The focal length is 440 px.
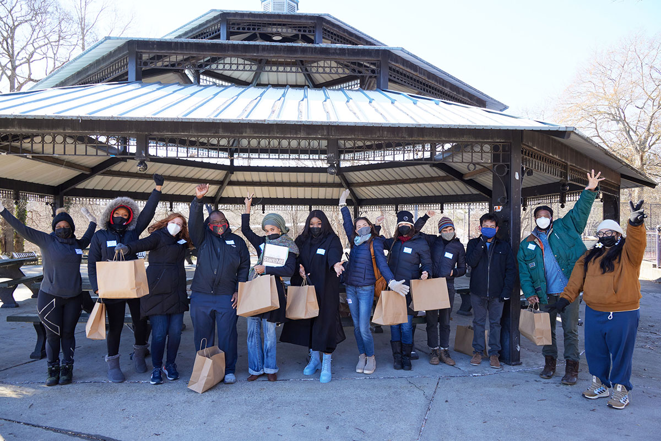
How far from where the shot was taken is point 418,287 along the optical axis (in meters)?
5.39

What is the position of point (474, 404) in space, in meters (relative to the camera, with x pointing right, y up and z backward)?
(1.48, -1.89, -4.49)

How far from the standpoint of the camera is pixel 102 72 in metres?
9.36

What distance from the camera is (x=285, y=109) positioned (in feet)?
19.6

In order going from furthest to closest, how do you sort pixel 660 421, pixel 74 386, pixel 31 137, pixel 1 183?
pixel 1 183 > pixel 31 137 > pixel 74 386 > pixel 660 421

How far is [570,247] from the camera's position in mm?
5215

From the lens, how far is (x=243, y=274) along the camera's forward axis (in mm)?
5094

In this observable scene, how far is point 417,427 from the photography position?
400 centimetres

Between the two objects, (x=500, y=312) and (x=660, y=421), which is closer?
(x=660, y=421)

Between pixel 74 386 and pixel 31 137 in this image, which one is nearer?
pixel 74 386

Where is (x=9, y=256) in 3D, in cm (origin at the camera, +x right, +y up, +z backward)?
(-1062, -118, -1450)

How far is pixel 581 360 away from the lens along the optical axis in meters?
6.04

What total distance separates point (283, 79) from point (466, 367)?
25.4ft

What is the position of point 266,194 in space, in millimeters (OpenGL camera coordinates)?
(-2004, 824, -13805)

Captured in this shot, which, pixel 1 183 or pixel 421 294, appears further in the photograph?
pixel 1 183

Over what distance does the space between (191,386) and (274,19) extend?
7744 millimetres

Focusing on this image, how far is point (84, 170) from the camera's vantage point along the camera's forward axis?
1011 centimetres

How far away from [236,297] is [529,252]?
11.6 ft

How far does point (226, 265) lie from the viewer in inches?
194

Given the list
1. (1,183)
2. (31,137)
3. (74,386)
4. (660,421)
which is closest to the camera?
(660,421)

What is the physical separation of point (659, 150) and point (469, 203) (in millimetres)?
19952

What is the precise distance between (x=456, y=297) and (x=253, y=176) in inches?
265

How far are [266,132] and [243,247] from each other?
64.1 inches
